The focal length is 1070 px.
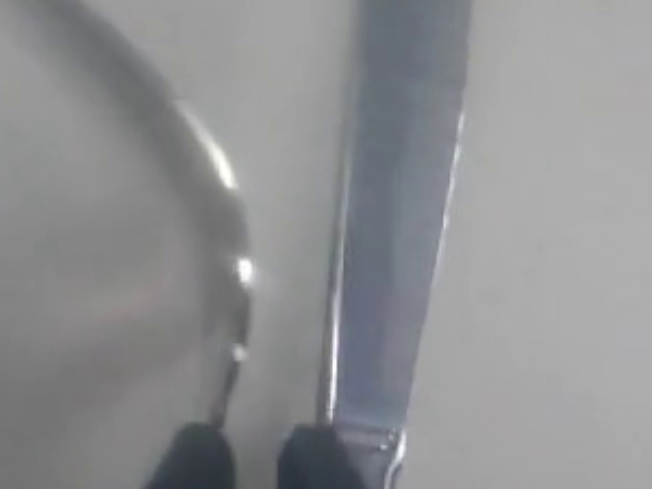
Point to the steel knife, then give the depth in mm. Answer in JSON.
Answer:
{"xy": [409, 159], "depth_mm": 162}

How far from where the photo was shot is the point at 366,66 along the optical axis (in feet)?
0.53

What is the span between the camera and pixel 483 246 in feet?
0.56

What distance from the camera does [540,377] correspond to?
6.89 inches

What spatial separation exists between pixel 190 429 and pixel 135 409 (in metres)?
0.04

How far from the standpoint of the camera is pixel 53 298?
0.14 metres

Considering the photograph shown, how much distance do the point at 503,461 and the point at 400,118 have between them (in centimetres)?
5.7

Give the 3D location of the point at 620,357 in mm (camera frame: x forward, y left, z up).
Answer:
(181, -49, -19)

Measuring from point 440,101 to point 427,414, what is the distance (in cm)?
4.8

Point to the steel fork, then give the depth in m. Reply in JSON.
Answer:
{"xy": [229, 233], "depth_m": 0.154}

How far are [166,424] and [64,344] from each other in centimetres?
1.8

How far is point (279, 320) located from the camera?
0.510 ft

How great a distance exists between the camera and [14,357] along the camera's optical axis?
0.470ft

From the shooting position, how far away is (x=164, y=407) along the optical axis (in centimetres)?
14.9

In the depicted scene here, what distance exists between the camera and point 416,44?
6.42 inches

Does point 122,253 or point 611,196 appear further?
point 611,196

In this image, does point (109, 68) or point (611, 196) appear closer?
point (109, 68)

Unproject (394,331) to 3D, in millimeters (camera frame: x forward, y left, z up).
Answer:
(162, -10, -13)
